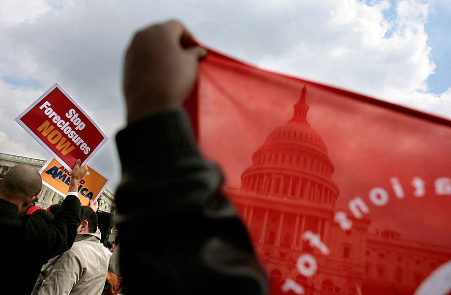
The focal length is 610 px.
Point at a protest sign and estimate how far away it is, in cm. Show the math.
Position in the image: (62, 128)
Edges: (33, 103), (93, 153)
Size in pixels = sqrt((93 - 33)^2 + (153 - 103)^2) = 78 px
Physical size ≈ 47.0 cm
Depth = focal length * physical size / size in pixels = 610 * 47.0 / 78 = 367.6 cm
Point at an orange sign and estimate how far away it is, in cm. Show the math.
Position in the image: (63, 180)
Edges: (39, 171), (103, 189)
Size in pixels = sqrt((103 - 39)^2 + (189 - 171)^2) = 66 px
Physical size ≈ 46.9 cm
Depth = focal length * physical size / size in pixels = 610 * 46.9 / 66 = 433.5 cm
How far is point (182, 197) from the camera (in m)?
1.460
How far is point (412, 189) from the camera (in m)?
2.092
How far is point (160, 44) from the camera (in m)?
1.563
